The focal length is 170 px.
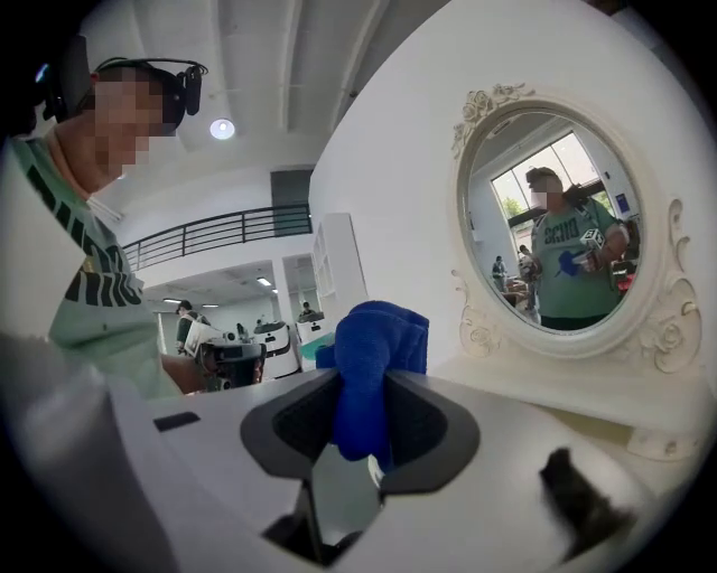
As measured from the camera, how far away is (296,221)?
359.5 centimetres

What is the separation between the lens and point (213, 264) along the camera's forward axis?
9.242 ft

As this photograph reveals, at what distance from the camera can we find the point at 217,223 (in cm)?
299.0

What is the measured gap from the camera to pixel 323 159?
6.217 ft

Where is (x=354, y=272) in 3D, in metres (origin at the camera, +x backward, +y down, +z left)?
(-1.343, -0.108, 0.052)

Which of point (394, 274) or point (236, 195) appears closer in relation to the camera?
point (394, 274)

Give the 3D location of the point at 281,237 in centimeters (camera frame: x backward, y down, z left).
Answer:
(-331.8, -102.3, 168.0)

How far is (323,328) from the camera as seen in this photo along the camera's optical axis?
2.454m

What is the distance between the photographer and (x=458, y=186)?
1.408 feet

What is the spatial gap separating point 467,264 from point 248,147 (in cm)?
531.8

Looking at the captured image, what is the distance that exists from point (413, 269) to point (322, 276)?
3.695ft

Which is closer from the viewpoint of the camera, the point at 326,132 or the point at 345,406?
the point at 345,406

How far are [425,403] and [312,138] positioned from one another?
5.655 m

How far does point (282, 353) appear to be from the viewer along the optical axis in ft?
7.537

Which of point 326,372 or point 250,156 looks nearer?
point 326,372

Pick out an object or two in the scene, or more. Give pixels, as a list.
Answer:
- mirror (555, 223)

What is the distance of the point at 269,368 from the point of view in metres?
2.176

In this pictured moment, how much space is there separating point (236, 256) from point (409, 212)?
3598 mm
